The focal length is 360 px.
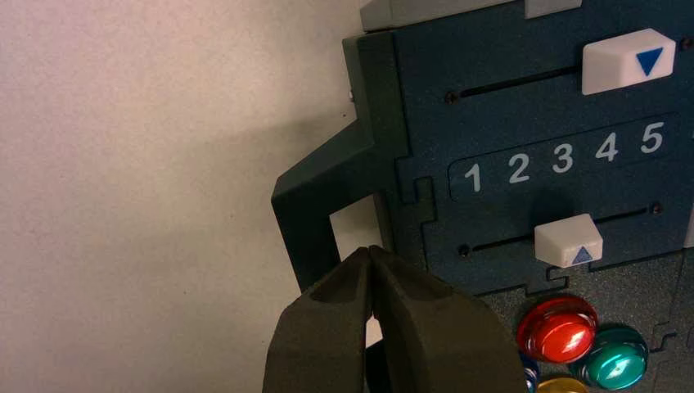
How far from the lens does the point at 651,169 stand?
0.378 feet

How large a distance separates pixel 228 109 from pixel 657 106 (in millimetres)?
174

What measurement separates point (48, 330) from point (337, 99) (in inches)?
9.66

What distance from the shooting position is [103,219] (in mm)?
204

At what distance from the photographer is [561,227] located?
11.5 cm

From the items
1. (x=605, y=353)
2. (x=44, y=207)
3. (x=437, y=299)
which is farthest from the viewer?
(x=44, y=207)

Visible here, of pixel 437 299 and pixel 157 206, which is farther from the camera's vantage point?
pixel 157 206

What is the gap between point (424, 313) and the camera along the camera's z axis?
8.2 centimetres

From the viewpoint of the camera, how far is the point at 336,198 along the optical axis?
0.111m

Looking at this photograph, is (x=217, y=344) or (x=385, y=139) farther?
(x=217, y=344)

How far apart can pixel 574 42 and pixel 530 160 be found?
3.4cm

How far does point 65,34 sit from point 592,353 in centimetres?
27.3

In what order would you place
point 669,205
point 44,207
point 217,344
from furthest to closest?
point 217,344 > point 44,207 > point 669,205

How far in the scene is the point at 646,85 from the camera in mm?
102

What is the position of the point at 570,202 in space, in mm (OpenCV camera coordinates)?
(75, 1, 118)

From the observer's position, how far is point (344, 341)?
7.2 centimetres

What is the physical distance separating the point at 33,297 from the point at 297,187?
8.97 inches

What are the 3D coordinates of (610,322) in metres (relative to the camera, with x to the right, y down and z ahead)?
(0.109, 0.051, 0.145)

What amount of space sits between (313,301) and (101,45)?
0.544ft

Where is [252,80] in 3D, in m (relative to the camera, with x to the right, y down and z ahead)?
(-0.047, -0.060, 0.178)

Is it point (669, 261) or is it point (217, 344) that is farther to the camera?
point (217, 344)

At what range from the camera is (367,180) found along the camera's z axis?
109mm

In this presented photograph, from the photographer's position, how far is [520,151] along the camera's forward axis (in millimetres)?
108
